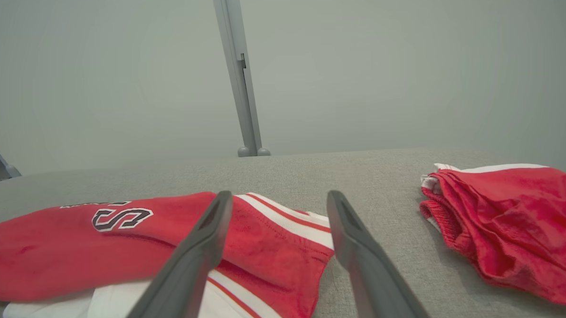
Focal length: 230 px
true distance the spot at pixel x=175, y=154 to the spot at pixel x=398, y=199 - 0.71 m
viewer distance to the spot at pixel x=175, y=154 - 0.77 m
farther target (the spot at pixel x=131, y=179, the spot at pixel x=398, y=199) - the spot at pixel x=131, y=179
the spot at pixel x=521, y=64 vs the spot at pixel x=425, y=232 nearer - the spot at pixel x=425, y=232
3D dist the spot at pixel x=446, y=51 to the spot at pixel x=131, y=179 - 0.71 m
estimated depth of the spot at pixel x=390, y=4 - 0.52 m
